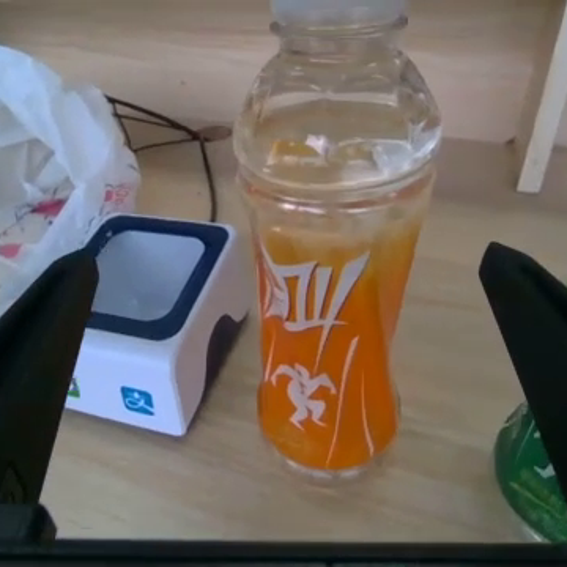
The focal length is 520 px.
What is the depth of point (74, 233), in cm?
40.3
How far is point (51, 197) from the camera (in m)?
0.523
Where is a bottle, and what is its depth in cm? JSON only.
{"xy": [336, 134], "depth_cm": 14.9}
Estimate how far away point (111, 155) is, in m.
0.444
